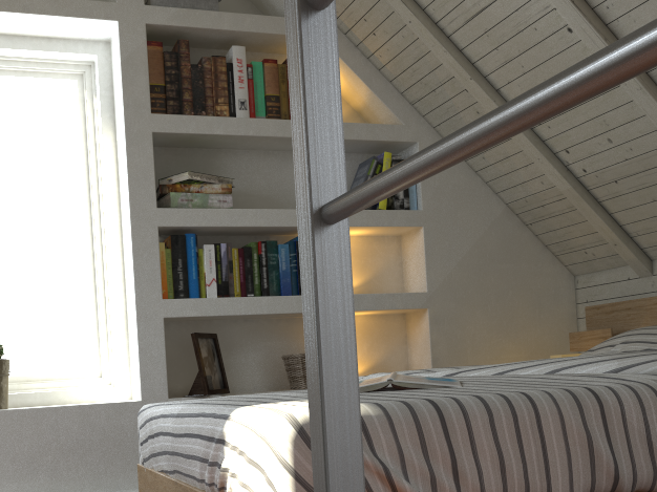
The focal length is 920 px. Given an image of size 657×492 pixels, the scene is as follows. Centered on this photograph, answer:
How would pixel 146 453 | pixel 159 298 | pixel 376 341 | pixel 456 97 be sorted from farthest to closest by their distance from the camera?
pixel 376 341, pixel 456 97, pixel 159 298, pixel 146 453

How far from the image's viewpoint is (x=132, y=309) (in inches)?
129

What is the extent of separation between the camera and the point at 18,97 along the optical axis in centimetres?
355

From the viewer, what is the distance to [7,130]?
352 cm

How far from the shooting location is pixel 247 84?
11.6ft

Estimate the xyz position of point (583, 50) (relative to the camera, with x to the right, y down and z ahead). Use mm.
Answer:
(764, -578, 2867)

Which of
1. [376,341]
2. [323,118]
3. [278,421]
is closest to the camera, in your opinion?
[323,118]

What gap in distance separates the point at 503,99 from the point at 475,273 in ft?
2.44

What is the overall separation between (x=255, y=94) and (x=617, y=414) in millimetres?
2247

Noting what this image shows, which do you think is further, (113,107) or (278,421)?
(113,107)

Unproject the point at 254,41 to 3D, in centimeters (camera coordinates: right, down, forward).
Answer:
(-28, -76, 362)

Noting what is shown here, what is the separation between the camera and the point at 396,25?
3.39m

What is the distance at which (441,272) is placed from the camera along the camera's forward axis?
12.0 ft

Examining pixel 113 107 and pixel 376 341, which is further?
pixel 376 341

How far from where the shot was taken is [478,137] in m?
0.50

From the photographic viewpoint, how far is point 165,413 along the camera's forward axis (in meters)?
2.32

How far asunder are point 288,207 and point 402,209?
449 mm

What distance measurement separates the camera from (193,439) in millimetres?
1954

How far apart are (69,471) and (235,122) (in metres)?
1.37

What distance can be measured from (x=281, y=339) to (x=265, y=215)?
501mm

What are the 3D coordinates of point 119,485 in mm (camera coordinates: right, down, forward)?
(-720, 817, 3097)

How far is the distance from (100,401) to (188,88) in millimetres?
1173
